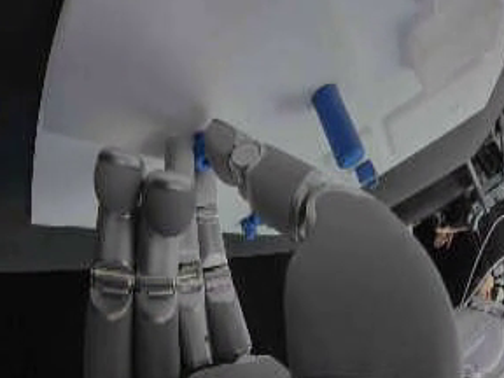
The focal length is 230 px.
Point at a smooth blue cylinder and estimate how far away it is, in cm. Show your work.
Location: (347, 146)
Opposite edges: (322, 86), (354, 166)
Apparent size = √((354 − 322)² + (166 − 86)²) = 86 px
True size ≈ 4.0 cm
Depth = focal length × true size / apparent size = 230 × 4.0 / 86 = 10.7 cm
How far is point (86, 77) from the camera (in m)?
0.072
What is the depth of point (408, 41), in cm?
11.3
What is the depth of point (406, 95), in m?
0.164
